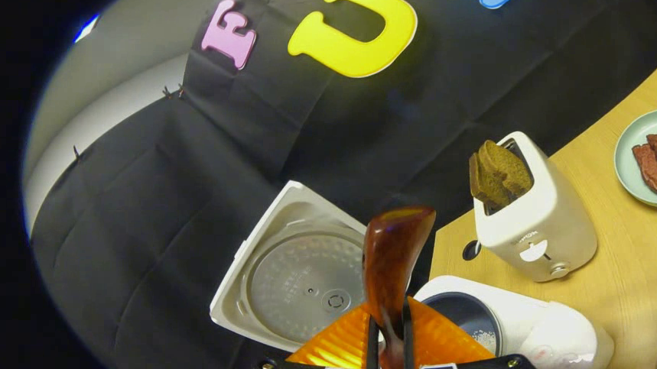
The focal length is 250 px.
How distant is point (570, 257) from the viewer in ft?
0.625

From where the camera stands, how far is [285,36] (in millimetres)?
572

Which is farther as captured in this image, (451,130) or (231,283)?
(451,130)

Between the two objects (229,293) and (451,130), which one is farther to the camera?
(451,130)

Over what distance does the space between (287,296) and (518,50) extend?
2.140ft

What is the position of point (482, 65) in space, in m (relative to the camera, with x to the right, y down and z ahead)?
(0.311, -0.306, 0.397)

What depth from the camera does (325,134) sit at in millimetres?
690

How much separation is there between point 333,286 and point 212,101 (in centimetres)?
85.9

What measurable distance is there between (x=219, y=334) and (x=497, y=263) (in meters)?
1.019

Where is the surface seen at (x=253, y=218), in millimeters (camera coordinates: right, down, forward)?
(-324, 155, 1004)

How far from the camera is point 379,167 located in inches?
26.62

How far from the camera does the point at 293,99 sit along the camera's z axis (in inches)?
26.41

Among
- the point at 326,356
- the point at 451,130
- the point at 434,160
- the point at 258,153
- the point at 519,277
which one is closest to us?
the point at 326,356

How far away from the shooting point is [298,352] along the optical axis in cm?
8.1

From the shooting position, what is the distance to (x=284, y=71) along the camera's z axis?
632 millimetres

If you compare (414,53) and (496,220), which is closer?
(496,220)

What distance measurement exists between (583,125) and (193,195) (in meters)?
1.357

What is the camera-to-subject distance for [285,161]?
804mm

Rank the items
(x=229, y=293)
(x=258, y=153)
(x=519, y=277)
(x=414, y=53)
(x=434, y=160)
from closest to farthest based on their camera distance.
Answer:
(x=229, y=293) → (x=519, y=277) → (x=414, y=53) → (x=434, y=160) → (x=258, y=153)

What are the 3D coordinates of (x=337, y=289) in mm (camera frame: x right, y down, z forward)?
(6, 148, 284)

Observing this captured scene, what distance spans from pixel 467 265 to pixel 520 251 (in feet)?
0.918

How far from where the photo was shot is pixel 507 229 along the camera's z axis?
22.5 centimetres

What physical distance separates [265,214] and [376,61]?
470 millimetres
